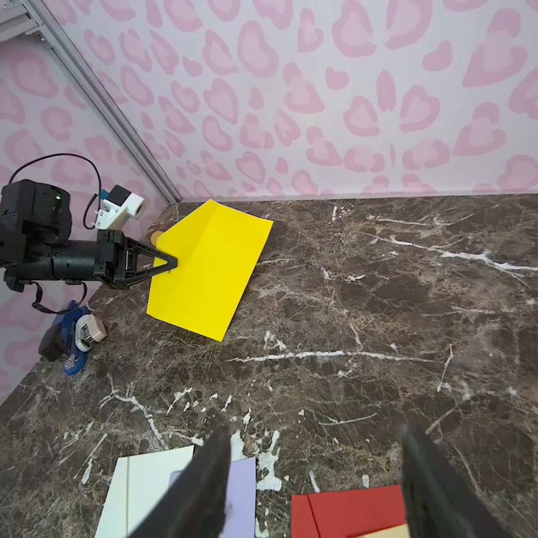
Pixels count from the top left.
Relative to my gripper, is the white envelope at x=140, y=477 on the left or the right?
(A) right (B) left
B
If the gripper moves 5.6 cm in the direction it points, is it still short of the purple envelope at x=244, y=490, or not?
(A) Yes (B) No
A
left/right + up/down from the gripper's centerline to the purple envelope at x=244, y=490
(A) 7.7 cm right / 25.6 cm up (B) 7.7 cm left / 25.6 cm up (C) 7.7 cm left / 25.6 cm down (D) 7.7 cm right / 25.6 cm down
C
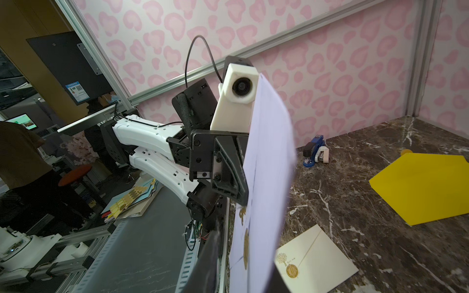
Relative to my gripper, is the white envelope at x=325, y=267 on the left or the right?
(A) left (B) right
B
If the gripper moves 5.6 cm in the direction it points, is it still short of the white envelope at x=325, y=267, or not?
(A) Yes (B) No
A
left/right + up/down from the gripper's centerline to the gold seal at x=292, y=270
(A) 12.8 cm left / 29.7 cm down (B) 12.8 cm right / 29.7 cm down (C) 12.8 cm left / 29.7 cm up (D) 12.8 cm right / 29.7 cm up
B
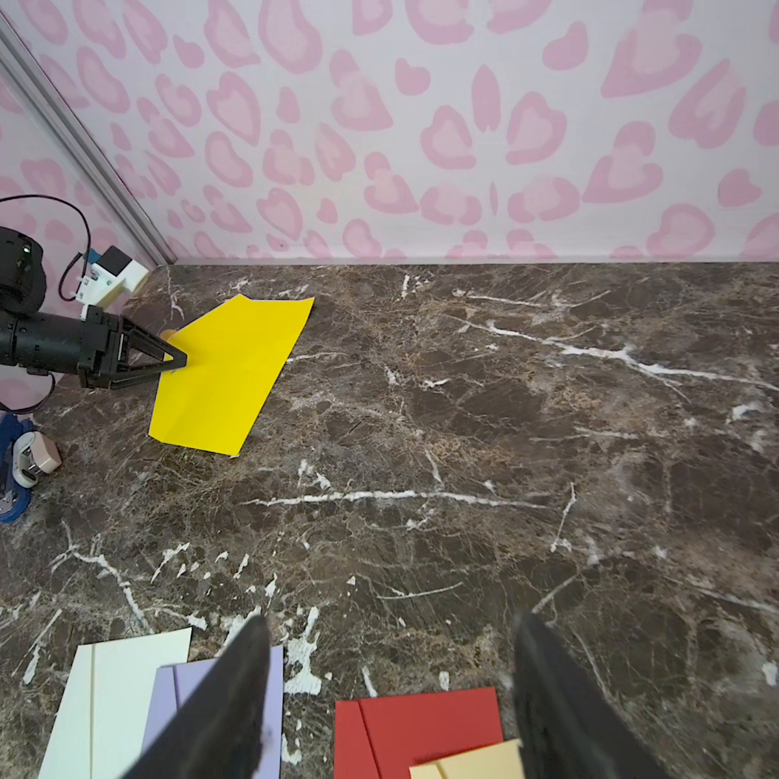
Relative to my gripper, is the purple envelope at x=179, y=680 on the left or the right?
(A) left (B) right
A
If the gripper moves 9 cm in the direction it points, is it still short of the purple envelope at x=179, y=680, or not?
(A) Yes (B) No
A
